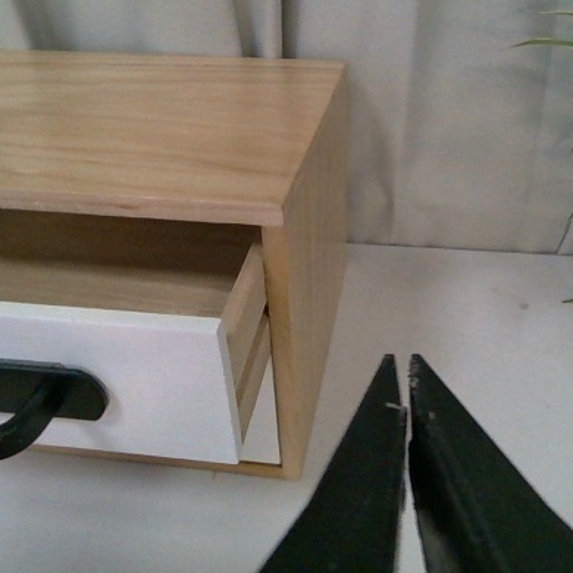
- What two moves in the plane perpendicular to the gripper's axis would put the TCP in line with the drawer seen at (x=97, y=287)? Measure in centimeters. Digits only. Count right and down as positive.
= -15.7, 13.5
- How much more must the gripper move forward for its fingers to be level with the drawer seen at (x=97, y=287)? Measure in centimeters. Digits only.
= 21.6
